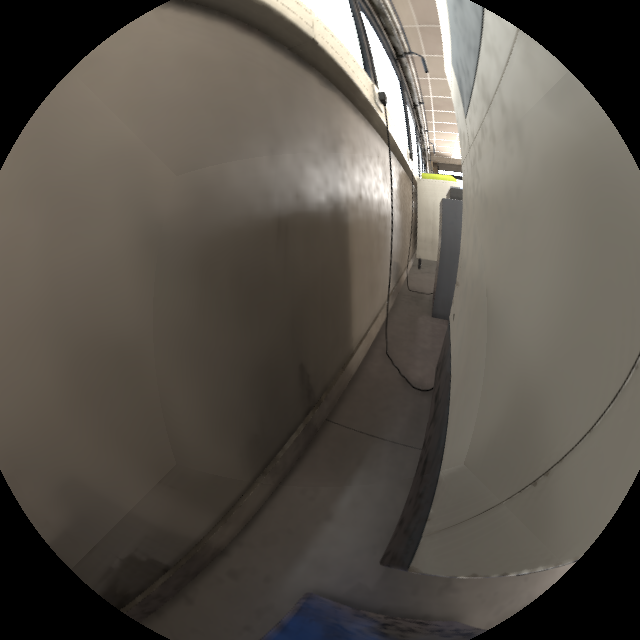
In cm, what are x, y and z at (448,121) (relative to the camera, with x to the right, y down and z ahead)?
(265.0, -409.3, 241.2)

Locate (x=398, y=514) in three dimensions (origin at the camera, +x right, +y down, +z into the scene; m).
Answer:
(0.166, 0.412, 0.294)

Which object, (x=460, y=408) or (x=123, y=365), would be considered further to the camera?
(x=460, y=408)

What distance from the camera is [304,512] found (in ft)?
1.057

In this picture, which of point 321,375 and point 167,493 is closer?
point 167,493

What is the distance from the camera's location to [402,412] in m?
0.551

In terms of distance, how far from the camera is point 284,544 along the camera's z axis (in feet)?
0.824

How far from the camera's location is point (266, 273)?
27.9 cm

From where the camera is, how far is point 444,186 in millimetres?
1424

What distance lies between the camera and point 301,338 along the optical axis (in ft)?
1.283

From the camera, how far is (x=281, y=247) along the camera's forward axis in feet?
0.966

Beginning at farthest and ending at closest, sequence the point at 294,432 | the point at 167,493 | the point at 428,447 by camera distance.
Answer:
the point at 294,432 → the point at 428,447 → the point at 167,493

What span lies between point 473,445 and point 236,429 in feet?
0.980

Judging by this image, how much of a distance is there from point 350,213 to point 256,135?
1.097ft

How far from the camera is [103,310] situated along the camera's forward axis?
10.7 cm

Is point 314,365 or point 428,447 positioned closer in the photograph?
point 428,447

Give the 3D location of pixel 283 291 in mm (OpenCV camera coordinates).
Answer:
(-56, -43, 319)

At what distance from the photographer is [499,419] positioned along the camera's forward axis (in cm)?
10.2

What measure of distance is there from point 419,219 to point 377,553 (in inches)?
86.29

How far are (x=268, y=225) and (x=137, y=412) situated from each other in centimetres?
27.1

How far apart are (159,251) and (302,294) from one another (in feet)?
0.820

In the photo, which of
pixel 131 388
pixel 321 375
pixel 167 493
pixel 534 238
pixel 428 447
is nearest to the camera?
pixel 534 238

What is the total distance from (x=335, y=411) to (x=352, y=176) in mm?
652
